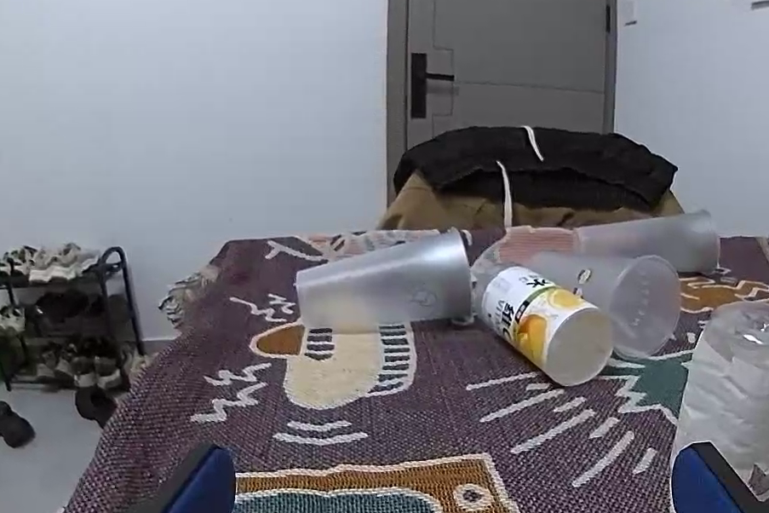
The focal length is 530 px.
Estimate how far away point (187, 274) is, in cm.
179.9
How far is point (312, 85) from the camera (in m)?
1.689
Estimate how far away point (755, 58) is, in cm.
113.4
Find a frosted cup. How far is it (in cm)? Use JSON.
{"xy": [410, 282], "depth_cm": 45.7}
